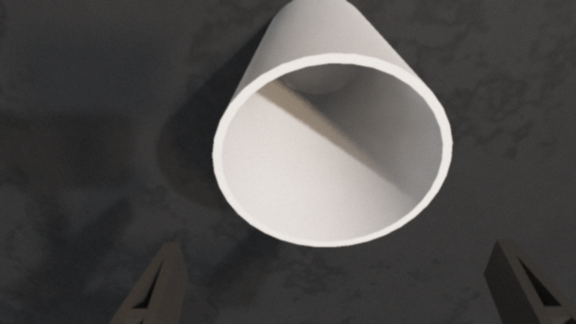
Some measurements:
**Depth reading at the cup at (329, 131)?
(a) 23 centimeters (b) 12 centimeters**
(a) 23 centimeters

**I'd like the distance from the camera to point (335, 285).
(a) 25 centimeters (b) 52 centimeters (c) 36 centimeters (d) 17 centimeters**
(c) 36 centimeters

**How much distance separates the camera from point (571, 185)?
(a) 50 centimeters (b) 83 centimeters (c) 140 centimeters (d) 30 centimeters**
(d) 30 centimeters

**Which one is less deep in the scene, point (2, 4) or point (208, 178)?
(a) point (2, 4) (b) point (208, 178)**
(a) point (2, 4)

**What is the distance between the cup at (329, 131) and point (414, 60), measured point to point?
(a) 7 centimeters (b) 4 centimeters**
(a) 7 centimeters

**Check: point (548, 31) nearer than 30 centimeters to camera?
(a) No (b) Yes**
(b) Yes

